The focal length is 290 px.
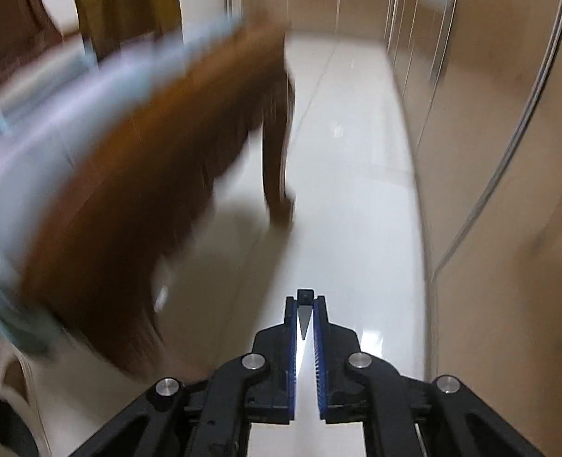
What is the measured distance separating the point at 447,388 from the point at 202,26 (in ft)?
1.412

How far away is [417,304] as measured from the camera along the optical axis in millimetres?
506

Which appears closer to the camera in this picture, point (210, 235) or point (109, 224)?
point (109, 224)

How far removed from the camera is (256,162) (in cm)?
79.1

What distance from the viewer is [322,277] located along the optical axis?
562 millimetres

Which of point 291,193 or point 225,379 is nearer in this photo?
point 225,379

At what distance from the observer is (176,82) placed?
20.2cm

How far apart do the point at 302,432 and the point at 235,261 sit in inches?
14.25

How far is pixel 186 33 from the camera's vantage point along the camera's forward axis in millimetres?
286

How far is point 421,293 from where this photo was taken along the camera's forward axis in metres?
0.519

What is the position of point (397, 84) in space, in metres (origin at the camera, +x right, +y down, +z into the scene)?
(0.503, -0.646, 1.072)

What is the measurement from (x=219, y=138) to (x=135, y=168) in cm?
11.6

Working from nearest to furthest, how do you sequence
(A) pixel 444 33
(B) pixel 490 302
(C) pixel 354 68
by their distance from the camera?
(B) pixel 490 302
(A) pixel 444 33
(C) pixel 354 68

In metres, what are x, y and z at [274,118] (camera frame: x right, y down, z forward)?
(-0.013, -0.188, 0.461)

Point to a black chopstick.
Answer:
(305,309)

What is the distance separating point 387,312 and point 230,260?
13.19 inches

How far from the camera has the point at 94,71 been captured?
0.927ft

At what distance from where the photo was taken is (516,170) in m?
0.233
